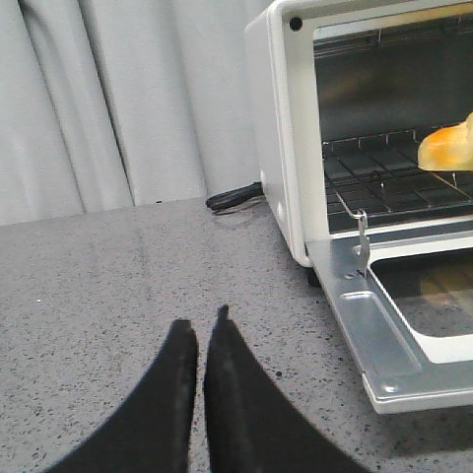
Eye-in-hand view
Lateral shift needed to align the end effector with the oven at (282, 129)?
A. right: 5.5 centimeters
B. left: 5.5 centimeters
A. right: 5.5 centimeters
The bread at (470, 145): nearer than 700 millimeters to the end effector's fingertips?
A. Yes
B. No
A. Yes
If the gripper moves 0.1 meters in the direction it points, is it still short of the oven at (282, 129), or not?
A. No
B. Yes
B. Yes
